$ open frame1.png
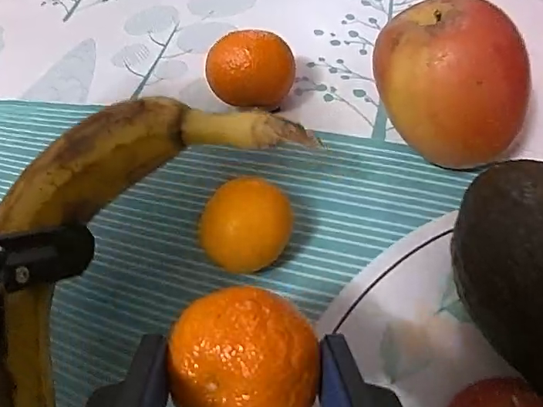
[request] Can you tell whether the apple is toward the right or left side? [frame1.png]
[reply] right
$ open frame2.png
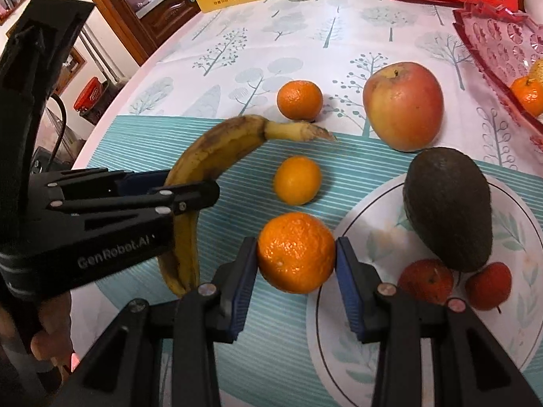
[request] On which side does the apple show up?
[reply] right
